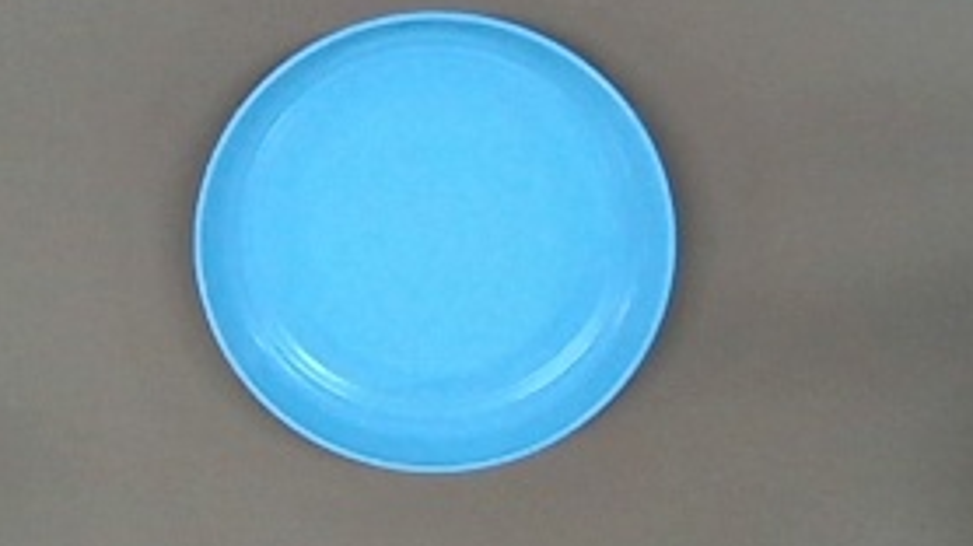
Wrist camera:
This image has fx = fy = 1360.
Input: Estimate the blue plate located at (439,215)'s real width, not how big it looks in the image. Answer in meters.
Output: 0.197 m.
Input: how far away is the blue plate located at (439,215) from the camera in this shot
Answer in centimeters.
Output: 56.9 cm.
